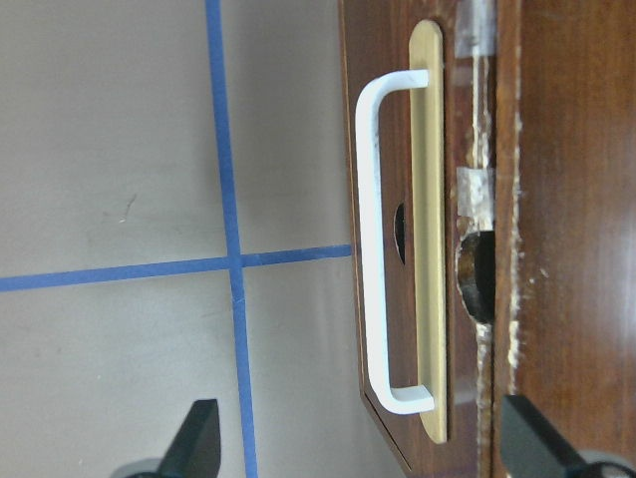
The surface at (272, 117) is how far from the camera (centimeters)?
~34.8 cm
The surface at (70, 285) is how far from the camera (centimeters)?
~33.9 cm
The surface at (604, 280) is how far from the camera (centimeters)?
~18.5 cm
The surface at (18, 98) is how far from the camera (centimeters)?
~30.7 cm
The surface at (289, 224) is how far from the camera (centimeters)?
~36.7 cm
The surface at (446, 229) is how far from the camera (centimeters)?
~20.7 cm
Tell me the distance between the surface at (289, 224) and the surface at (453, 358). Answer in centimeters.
~18.6 cm
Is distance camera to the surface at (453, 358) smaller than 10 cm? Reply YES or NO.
NO
